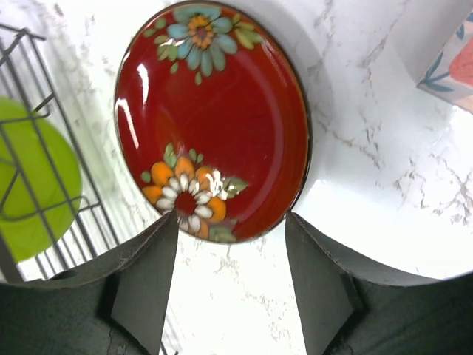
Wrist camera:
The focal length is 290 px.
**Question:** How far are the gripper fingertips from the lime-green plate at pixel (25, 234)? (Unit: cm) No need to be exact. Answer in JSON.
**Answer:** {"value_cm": 19}

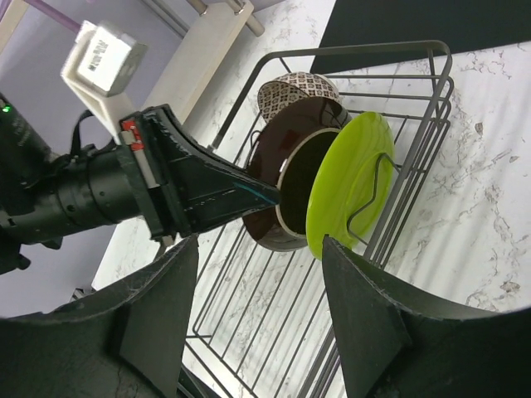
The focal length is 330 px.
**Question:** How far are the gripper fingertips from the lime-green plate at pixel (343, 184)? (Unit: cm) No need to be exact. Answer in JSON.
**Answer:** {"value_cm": 14}

